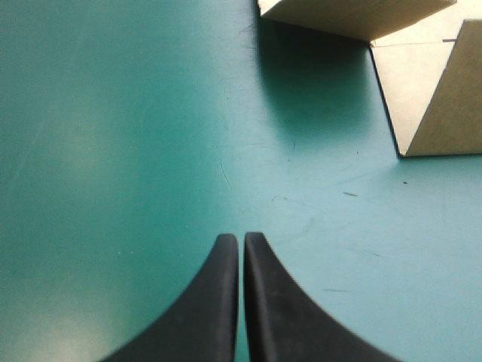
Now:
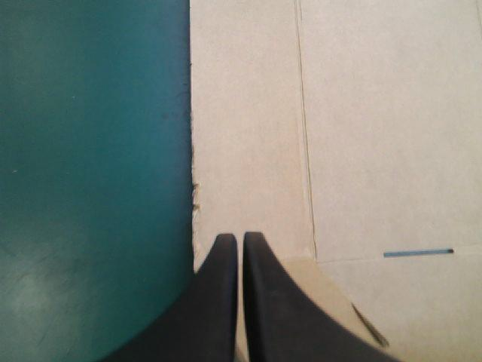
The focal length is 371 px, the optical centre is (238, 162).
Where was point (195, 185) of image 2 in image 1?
out of view
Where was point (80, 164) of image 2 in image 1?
out of view
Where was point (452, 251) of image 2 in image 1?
out of view
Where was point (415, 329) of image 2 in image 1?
out of view
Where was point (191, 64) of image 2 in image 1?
out of view
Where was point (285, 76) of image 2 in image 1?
out of view
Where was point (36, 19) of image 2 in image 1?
out of view
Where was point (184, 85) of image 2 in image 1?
out of view
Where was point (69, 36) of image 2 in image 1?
out of view
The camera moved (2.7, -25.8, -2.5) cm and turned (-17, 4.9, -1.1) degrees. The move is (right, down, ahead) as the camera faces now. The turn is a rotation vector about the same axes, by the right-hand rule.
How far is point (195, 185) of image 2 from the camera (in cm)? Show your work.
In image 1: out of view, so can't triangulate
Estimated depth ≈ 30.1 cm
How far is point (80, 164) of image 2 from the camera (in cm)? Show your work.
In image 1: out of view, so can't triangulate
Estimated depth ≈ 29.7 cm
